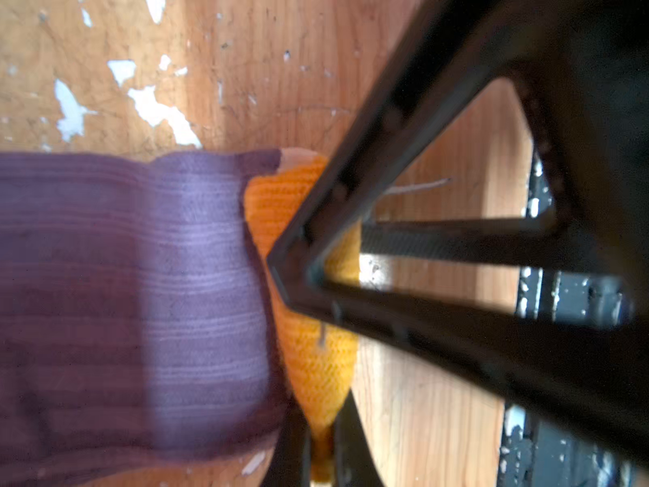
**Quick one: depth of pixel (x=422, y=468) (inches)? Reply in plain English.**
Approximately 4.9in.

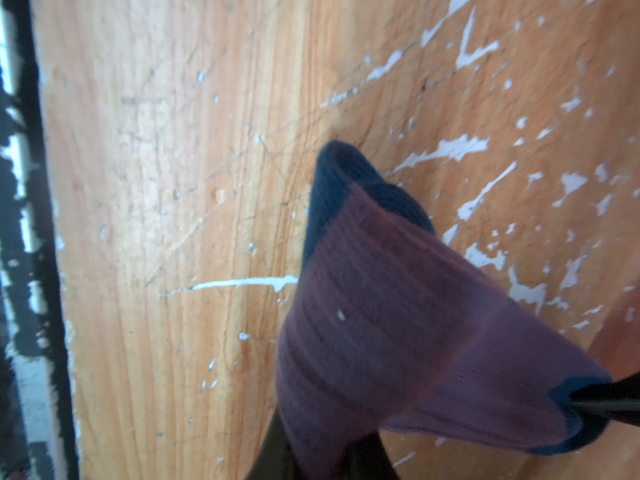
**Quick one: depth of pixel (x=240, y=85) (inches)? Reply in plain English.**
Approximately 3.0in.

